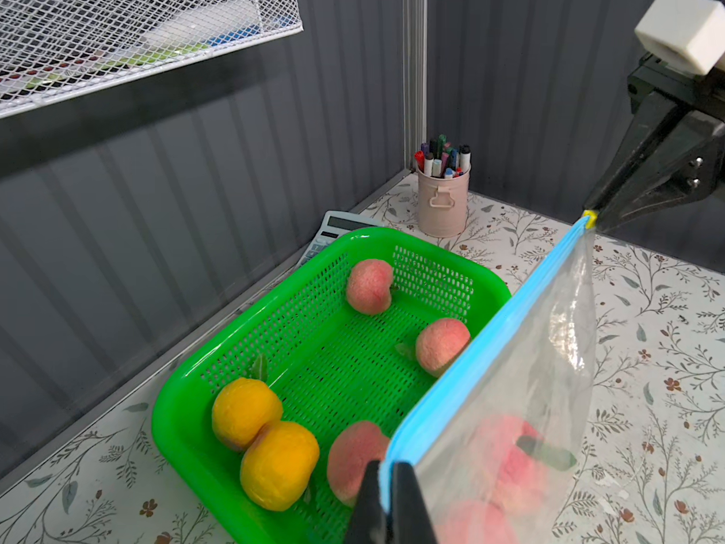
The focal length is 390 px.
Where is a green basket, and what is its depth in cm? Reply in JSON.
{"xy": [342, 379], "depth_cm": 50.6}
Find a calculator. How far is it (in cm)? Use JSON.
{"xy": [334, 223], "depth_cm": 70.4}
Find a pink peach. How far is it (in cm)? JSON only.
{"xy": [373, 273], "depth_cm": 53.7}
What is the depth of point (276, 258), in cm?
68.6
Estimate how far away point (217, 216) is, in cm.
56.3
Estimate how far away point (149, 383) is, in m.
0.514
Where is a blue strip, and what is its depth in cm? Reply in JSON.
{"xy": [426, 422], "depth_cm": 10.1}
